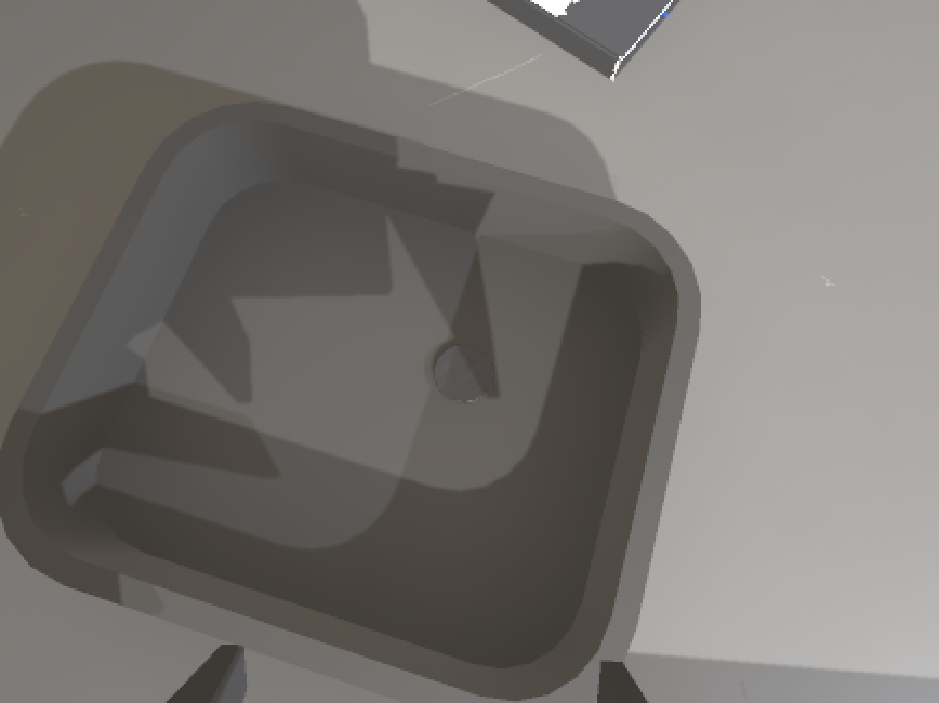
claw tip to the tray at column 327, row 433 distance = 0.079 meters.
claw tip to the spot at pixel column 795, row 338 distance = 0.153 meters.
